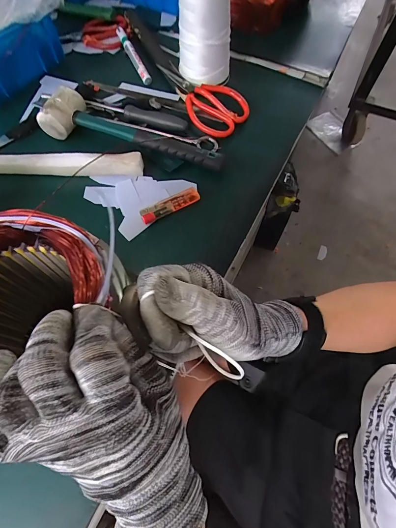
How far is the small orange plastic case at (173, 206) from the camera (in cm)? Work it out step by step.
Opposite edges: (141, 219), (198, 192)
Real size ≈ 8.8 cm
Size in pixels = √((198 − 141)² + (219 − 192)²) = 63 px
Focal length ≈ 290 px
Distance from the camera = focal length × real size / size in pixels = 290 × 8.8 / 63 = 40.5 cm
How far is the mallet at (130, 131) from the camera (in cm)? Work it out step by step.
Opposite edges: (43, 97), (223, 158)
Real size ≈ 28.6 cm
Size in pixels = √((223 − 43)² + (158 − 97)²) = 190 px
Distance from the camera = focal length × real size / size in pixels = 290 × 28.6 / 190 = 43.7 cm
